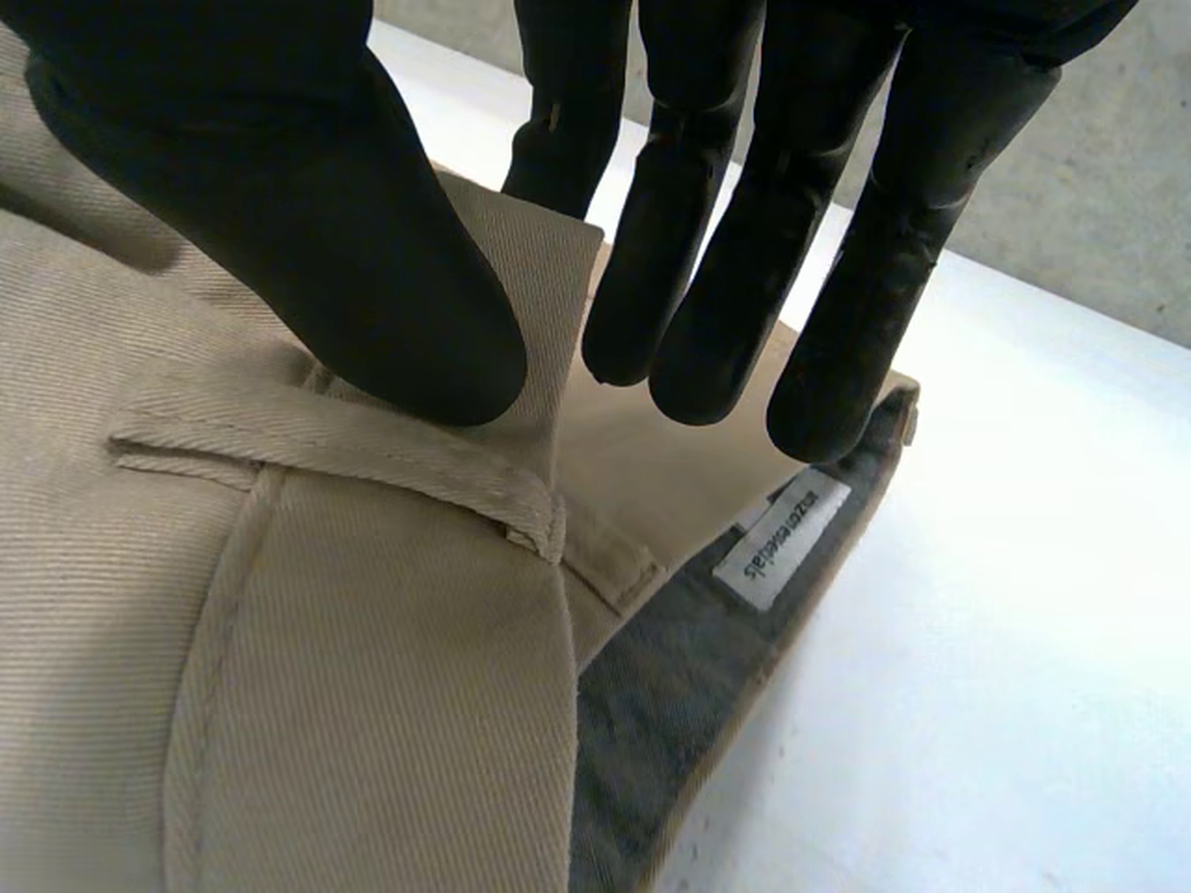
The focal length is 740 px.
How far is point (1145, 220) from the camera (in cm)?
51.2
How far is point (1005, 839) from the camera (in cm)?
15.7
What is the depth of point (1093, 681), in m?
0.205
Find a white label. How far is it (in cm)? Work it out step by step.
Position in the image: (780, 540)
Edges: (761, 518), (808, 552)
Size in pixels = √((808 - 761)² + (552 - 518)²) = 58 px
Real size ≈ 1.7 cm
Depth = focal length × real size / size in pixels = 740 × 1.7 / 58 = 21.7 cm
